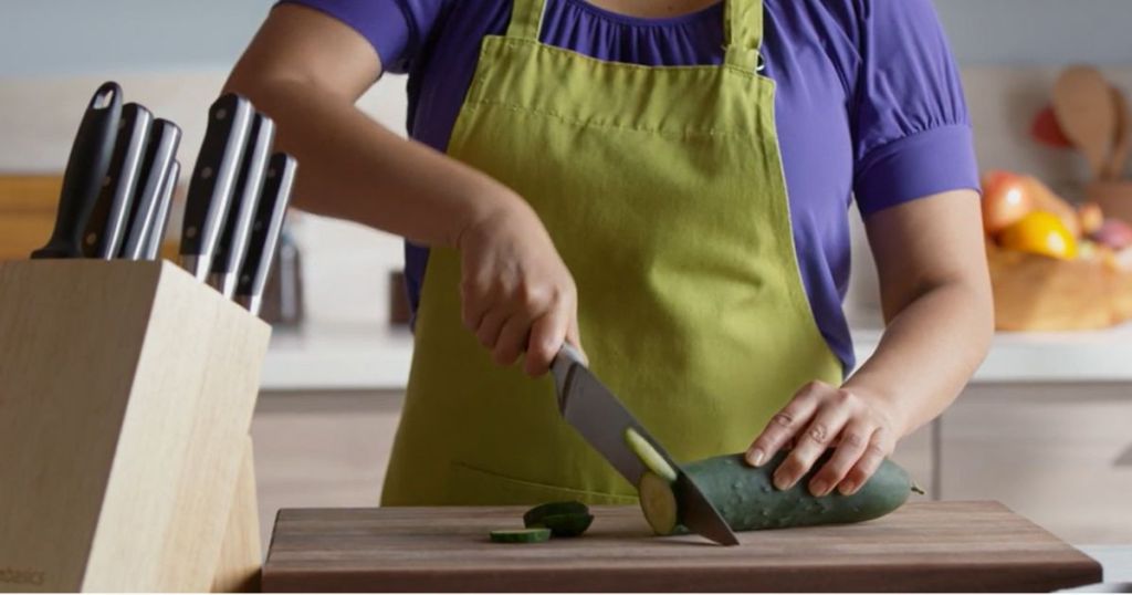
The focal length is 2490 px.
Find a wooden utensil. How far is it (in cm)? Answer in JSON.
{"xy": [1087, 113], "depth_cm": 318.9}
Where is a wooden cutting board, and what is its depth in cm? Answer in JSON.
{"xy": [670, 559], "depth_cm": 150.4}
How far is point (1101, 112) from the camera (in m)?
3.185
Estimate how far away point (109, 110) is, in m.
1.406
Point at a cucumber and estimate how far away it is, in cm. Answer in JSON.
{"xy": [767, 501], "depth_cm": 159.7}
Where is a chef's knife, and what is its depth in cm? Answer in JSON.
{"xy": [614, 448], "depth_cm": 162.9}
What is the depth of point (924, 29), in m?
1.853
